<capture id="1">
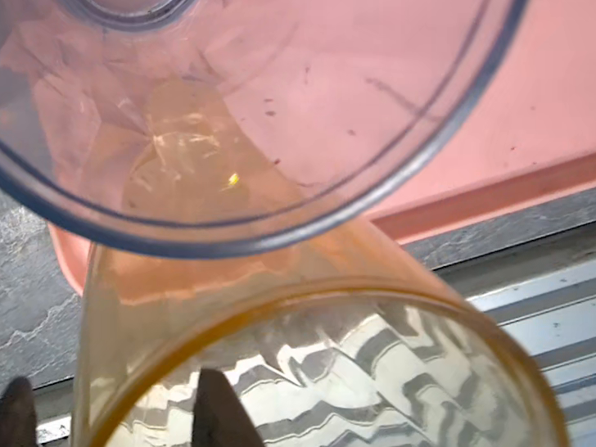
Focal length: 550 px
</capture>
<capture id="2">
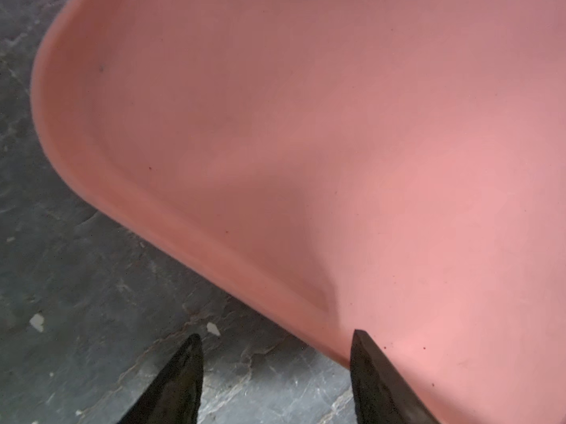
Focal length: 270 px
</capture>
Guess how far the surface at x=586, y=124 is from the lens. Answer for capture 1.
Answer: roughly 28.0 centimetres
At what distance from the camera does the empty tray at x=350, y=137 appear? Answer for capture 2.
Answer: roughly 10.4 centimetres
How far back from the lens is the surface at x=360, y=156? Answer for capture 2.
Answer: roughly 10.5 centimetres
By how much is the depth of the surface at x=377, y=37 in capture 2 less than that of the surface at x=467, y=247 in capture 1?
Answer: 18.8 centimetres
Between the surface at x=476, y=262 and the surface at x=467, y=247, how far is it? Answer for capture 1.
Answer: roughly 0.9 centimetres
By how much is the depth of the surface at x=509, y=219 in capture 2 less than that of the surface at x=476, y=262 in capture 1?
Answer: 18.1 centimetres
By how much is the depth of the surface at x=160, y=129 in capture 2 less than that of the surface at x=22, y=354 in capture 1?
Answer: 13.8 centimetres
